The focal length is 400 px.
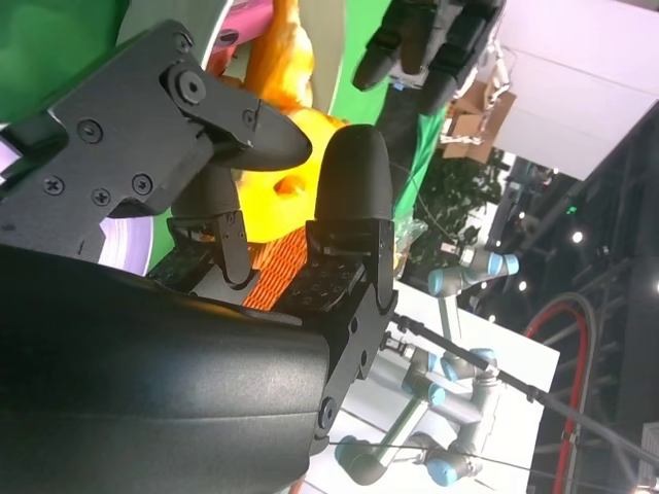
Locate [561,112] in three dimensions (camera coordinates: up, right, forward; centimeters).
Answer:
(83.4, 142.1, 248.4)

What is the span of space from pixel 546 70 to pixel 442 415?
2017mm

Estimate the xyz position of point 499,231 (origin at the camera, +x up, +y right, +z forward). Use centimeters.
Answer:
(23.3, 261.3, 631.9)

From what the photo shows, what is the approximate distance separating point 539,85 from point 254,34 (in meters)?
2.632

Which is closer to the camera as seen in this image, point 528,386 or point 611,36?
point 528,386

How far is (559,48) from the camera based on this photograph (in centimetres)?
220.6

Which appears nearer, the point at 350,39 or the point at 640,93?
the point at 350,39

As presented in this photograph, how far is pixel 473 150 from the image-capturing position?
2.570m

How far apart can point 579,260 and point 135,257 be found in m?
6.776

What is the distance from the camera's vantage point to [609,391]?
4120mm

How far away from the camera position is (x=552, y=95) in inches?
95.53

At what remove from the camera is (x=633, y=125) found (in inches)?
92.94

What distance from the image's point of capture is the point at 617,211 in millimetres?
5011

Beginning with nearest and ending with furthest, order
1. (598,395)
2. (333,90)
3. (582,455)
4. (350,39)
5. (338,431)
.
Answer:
1. (333,90)
2. (350,39)
3. (338,431)
4. (582,455)
5. (598,395)

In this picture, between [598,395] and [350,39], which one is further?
[598,395]

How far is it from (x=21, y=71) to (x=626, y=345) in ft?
16.001

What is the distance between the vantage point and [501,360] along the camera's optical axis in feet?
6.756

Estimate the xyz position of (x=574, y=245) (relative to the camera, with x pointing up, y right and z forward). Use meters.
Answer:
(0.005, 3.695, 6.137)

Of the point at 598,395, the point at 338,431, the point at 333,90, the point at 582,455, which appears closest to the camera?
the point at 333,90

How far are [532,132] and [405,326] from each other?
2245 mm

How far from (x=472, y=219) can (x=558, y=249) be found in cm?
206.6

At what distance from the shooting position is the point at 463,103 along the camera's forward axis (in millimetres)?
2322

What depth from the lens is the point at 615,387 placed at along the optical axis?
409.6 cm
